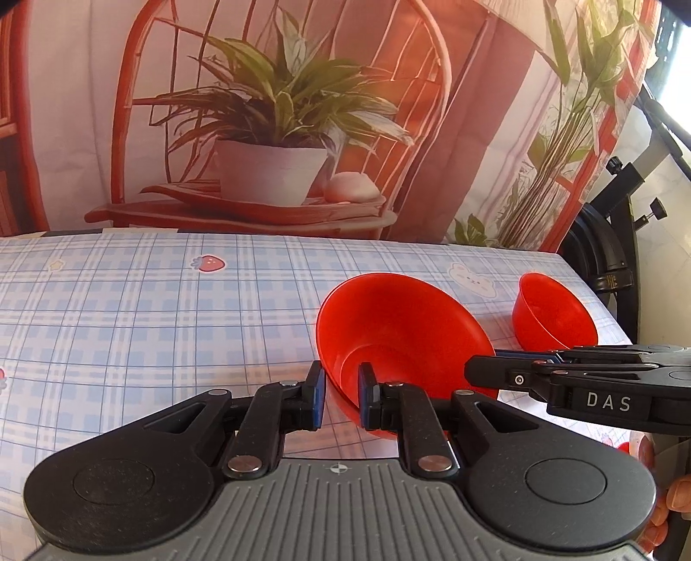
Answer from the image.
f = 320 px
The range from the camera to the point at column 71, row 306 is 7.8 in.
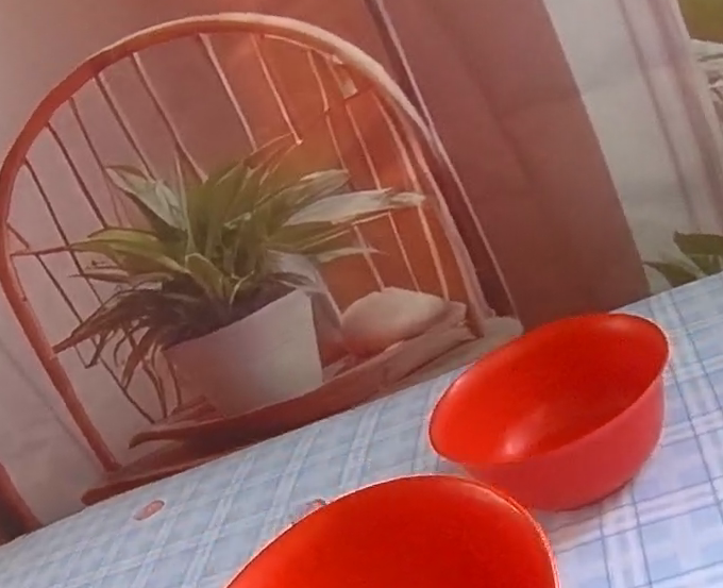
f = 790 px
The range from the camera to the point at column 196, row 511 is 21.1 in.
